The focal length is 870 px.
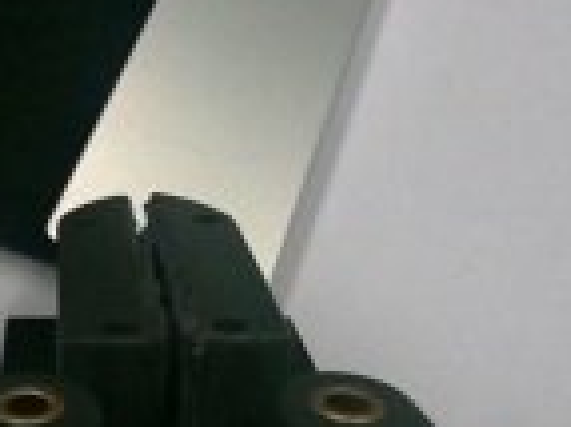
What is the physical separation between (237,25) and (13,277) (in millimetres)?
54

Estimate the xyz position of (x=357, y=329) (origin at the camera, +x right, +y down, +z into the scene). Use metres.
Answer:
(0.009, 0.015, 0.115)

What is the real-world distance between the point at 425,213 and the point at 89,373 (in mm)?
63

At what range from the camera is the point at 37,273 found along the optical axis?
0.105m

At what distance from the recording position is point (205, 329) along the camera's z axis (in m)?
0.079

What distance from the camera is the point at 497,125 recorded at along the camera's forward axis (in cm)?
13.6

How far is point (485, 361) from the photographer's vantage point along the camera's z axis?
0.116m

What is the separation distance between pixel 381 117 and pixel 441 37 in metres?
0.018

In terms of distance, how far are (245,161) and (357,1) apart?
3.5 cm

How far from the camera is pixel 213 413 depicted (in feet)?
0.257

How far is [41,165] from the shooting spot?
114mm

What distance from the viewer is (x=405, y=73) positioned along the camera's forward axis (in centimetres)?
13.9

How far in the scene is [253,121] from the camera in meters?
0.129

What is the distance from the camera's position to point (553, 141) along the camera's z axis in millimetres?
137

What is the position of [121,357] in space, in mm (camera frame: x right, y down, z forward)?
(-15, 13, 77)

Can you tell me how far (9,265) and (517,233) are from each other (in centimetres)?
6.8

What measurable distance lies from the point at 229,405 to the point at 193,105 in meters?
0.060

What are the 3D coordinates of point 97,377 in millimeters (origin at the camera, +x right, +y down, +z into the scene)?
(-17, 15, 77)
